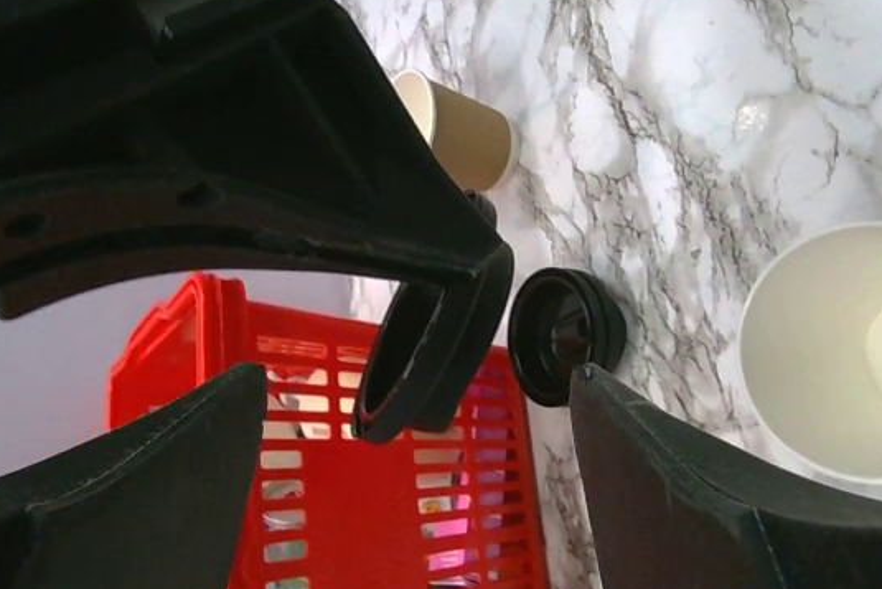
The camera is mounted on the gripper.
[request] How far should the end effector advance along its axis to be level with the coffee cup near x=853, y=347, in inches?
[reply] 3.7
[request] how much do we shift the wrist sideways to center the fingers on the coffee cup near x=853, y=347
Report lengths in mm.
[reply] right: 197
